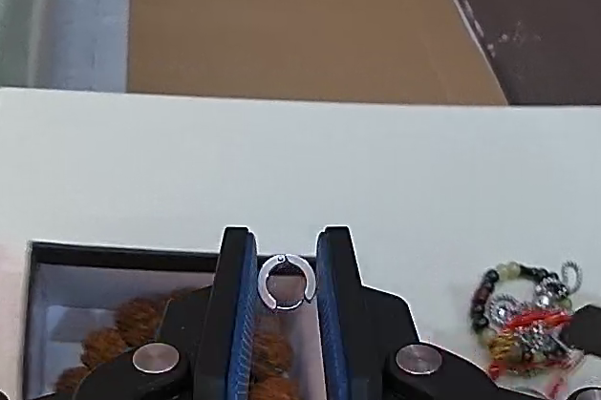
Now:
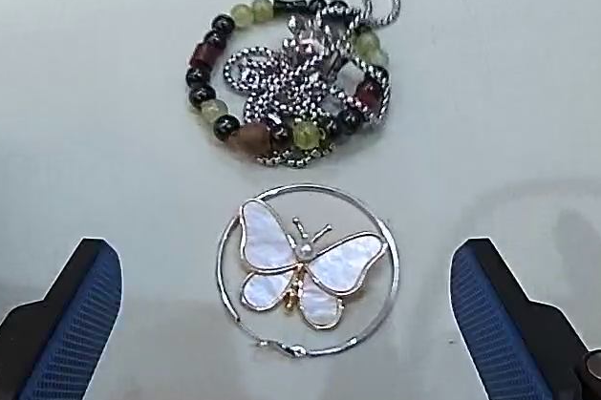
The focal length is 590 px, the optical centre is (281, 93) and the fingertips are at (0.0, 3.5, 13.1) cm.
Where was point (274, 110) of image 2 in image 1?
[522, 342]
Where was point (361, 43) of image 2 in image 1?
[564, 304]
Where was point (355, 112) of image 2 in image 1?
[561, 350]
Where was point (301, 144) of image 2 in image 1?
[536, 366]
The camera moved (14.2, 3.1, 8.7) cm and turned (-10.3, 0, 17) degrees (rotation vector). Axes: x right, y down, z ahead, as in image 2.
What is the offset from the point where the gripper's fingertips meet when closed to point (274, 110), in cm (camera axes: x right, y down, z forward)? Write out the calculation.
Same point in image 1: (522, 342)
Lens distortion: too large to triangulate
Depth by eye ≈ 17.7 cm
Right of the camera = (x − centre x) × depth / focal length = (274 − 281) × 17.7 / 590 = -0.2 cm
Down from the camera = (y − centre y) × depth / focal length = (110 − 93) × 17.7 / 590 = 0.5 cm
From the fingertips = (right, down, depth) − fingertips = (-0.2, 0.5, 17.7) − (0.0, 3.5, 13.1) = (-0.2, -3.0, 4.6) cm
Would closing now pinch that exact spot? no
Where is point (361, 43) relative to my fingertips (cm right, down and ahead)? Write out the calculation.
Same point in image 1: (564, 304)
Lens distortion: too large to triangulate
Depth by eye ≈ 19.5 cm
Right of the camera = (x − centre x) × depth / focal length = (361 − 281) × 19.5 / 590 = 2.6 cm
Down from the camera = (y − centre y) × depth / focal length = (43 − 93) × 19.5 / 590 = -1.7 cm
From the fingertips = (right, down, depth) − fingertips = (2.6, -1.7, 19.5) − (0.0, 3.5, 13.1) = (2.6, -5.2, 6.4) cm
Would closing now pinch that exact spot? no
